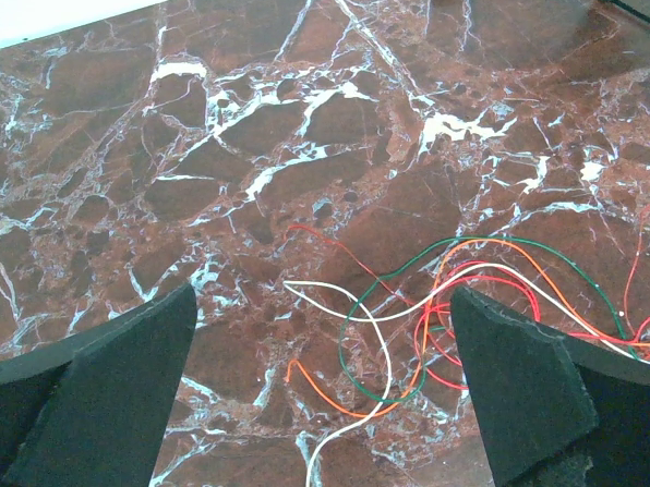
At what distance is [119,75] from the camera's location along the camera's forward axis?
1.525 ft

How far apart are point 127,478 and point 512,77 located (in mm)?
434

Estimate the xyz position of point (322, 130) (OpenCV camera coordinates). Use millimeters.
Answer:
(-3, -108, 404)

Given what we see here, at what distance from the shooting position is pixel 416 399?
0.30 meters

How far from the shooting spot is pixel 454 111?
39.5 centimetres

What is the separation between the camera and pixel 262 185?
1.273 feet

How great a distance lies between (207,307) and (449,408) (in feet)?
0.66

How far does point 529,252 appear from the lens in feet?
1.10

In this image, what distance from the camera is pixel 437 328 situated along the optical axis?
31.9 centimetres

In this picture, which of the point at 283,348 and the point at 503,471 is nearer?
the point at 503,471

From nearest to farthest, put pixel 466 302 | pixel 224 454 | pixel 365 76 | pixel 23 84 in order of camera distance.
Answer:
pixel 466 302, pixel 224 454, pixel 365 76, pixel 23 84

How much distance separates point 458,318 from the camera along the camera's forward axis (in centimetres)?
14.2

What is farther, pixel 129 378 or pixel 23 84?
pixel 23 84

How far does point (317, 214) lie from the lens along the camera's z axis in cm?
37.0

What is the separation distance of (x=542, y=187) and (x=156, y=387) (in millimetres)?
341

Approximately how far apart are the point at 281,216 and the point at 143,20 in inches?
12.70

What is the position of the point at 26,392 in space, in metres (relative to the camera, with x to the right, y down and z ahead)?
(-0.047, 0.023, 0.066)

